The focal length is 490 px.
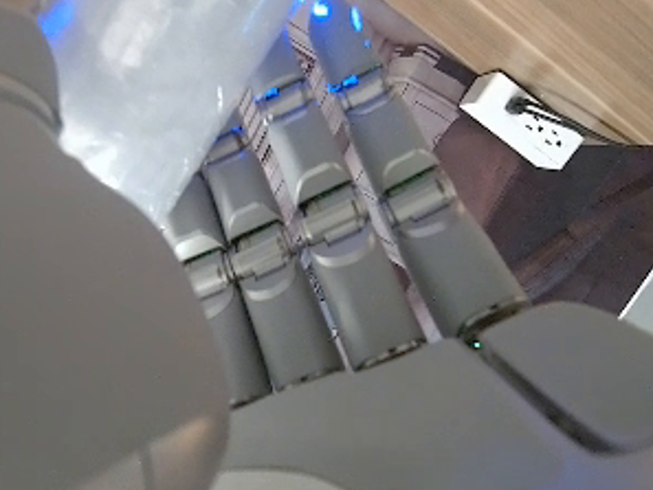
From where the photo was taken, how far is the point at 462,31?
0.64 meters

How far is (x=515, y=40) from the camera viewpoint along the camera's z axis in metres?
0.57

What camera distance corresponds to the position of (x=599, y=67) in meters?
0.51

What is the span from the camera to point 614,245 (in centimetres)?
79.9

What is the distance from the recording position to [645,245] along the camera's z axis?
792mm

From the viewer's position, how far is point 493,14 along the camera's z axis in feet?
1.79

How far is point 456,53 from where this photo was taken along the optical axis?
0.71 meters

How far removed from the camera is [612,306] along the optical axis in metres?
0.81
